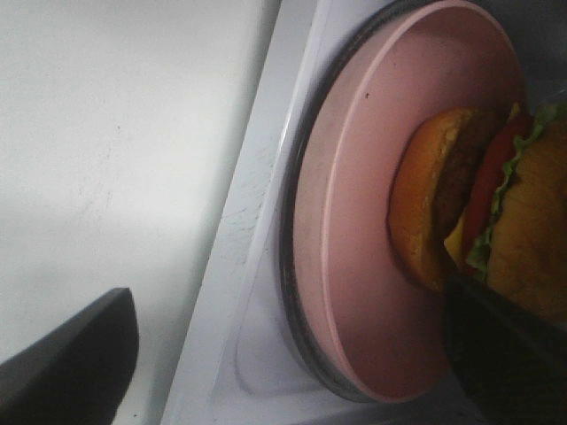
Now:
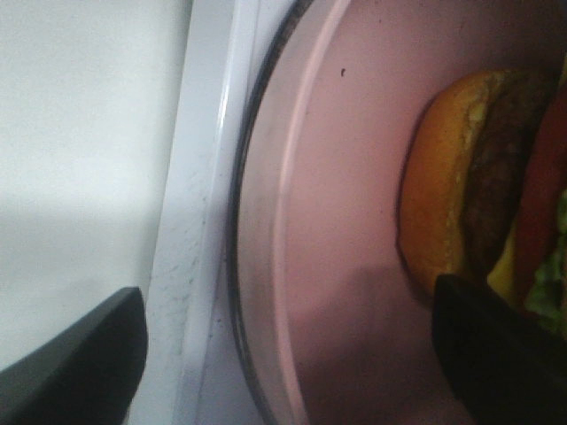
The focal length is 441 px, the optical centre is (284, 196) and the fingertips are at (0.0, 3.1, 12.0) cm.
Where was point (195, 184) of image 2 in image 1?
[264, 156]
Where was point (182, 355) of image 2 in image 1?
[245, 264]
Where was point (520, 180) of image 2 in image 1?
[472, 180]
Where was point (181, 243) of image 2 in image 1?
[250, 194]
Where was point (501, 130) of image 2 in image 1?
[465, 148]
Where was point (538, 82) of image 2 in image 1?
[492, 119]
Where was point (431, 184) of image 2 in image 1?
[415, 178]
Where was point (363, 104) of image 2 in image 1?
[377, 118]
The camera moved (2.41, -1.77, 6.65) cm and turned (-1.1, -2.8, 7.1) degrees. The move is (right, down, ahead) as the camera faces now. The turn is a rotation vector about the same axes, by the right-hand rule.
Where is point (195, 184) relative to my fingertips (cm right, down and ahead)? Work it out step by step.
In image 1: (264, 156)
Lens distortion: small
With the camera's turn undone = (264, 156) rotated by (1.1, 2.8, -7.1) degrees = (280, 149)
Parallax in x = 280 - 195 = 85 px
Pixels from centre = 280 - 284 = -4 px
Depth = (focal length * move right - pixels from centre * move ahead) / parallax = (441 * 2.41 - (-4) * 6.65) / 85 = (1062.81 - (-26.6)) / 85 = 1089.41 / 85 = 12.8 cm
Right of the camera = (x - centre x) * depth / focal length = (195 - 284) * 12.8 / 441 = -2.6 cm
Down from the camera = (y - centre y) * depth / focal length = (184 - 196) * 12.8 / 441 = -0.3 cm
Offset = (right, down, depth) - fingertips = (-2.6, -0.3, 12.8) - (0.0, 3.1, 12.0) = (-2.6, -3.4, 0.8) cm
If I closed now, would that point be between the fingertips? no
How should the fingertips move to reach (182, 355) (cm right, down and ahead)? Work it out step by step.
In image 1: (245, 264)
Lens distortion: small
With the camera's turn undone = (245, 264) rotated by (1.1, 2.8, -7.1) degrees = (275, 258)
Parallax in y = 258 - 355 = -97 px
Pixels from centre = 258 - 196 = 62 px
Depth = (focal length * move down - pixels from centre * move ahead) / parallax = (441 * (-1.77) - 62 * 6.65) / (-97) = (-780.57 - 412.3) / (-97) = -1192.87 / (-97) = 12.3 cm
Right of the camera = (x - centre x) * depth / focal length = (182 - 284) * 12.3 / 441 = -2.8 cm
Down from the camera = (y - centre y) * depth / focal length = (355 - 196) * 12.3 / 441 = 4.4 cm
Offset = (right, down, depth) - fingertips = (-2.8, 4.4, 12.3) - (0.0, 3.1, 12.0) = (-2.8, 1.3, 0.3) cm
If I closed now, would that point be between the fingertips? maybe
